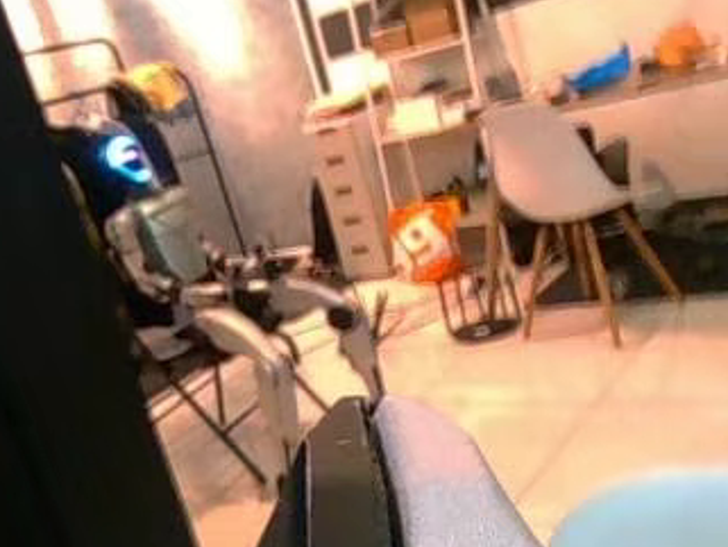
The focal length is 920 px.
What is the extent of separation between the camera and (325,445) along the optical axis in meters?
0.092

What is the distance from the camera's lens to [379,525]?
0.079 m

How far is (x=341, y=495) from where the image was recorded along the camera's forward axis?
84 millimetres

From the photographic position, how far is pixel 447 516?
0.080 m

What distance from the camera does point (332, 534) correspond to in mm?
79

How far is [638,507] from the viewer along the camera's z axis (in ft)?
1.430

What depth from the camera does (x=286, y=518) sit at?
8.3cm
